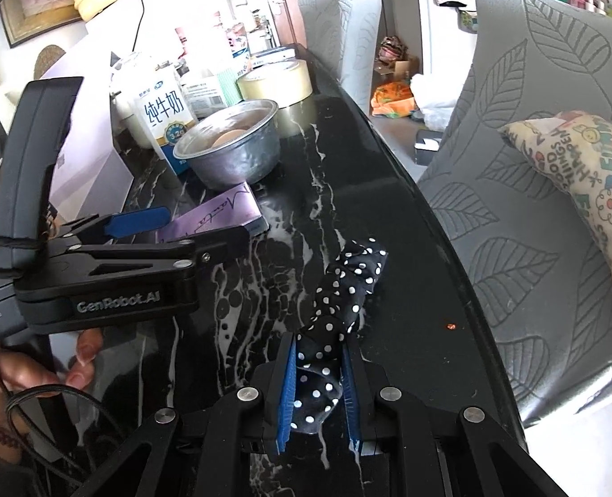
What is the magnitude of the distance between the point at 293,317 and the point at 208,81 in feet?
1.195

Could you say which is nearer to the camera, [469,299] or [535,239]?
[469,299]

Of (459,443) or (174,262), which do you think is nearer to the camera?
(459,443)

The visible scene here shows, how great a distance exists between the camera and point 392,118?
1642 mm

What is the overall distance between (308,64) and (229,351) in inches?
22.44

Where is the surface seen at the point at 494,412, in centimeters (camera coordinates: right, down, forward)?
(9.2, 7.8, 9.2)

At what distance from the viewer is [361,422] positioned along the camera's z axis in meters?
0.064

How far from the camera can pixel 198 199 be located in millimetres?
249

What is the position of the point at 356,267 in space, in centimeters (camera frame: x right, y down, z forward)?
(2.4, 0.9, 13.1)

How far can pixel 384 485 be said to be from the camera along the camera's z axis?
0.086 m

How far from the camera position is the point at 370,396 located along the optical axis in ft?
0.239

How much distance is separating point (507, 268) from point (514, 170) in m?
0.110

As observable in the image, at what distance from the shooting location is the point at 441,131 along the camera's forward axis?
1.397 m

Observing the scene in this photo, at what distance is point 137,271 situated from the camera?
0.295 feet

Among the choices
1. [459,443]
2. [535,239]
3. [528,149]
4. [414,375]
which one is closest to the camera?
[459,443]

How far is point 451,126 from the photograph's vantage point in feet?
1.083

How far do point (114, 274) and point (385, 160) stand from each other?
215 mm

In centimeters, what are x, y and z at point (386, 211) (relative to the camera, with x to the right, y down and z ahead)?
(5.6, -2.7, 18.6)

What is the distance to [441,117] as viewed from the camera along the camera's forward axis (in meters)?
1.364

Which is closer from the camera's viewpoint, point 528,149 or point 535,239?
point 528,149

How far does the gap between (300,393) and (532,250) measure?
0.263 m

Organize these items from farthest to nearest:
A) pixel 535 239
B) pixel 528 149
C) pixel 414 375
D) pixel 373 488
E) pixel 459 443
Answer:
1. pixel 535 239
2. pixel 528 149
3. pixel 414 375
4. pixel 373 488
5. pixel 459 443

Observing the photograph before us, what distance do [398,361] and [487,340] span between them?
5.2 centimetres
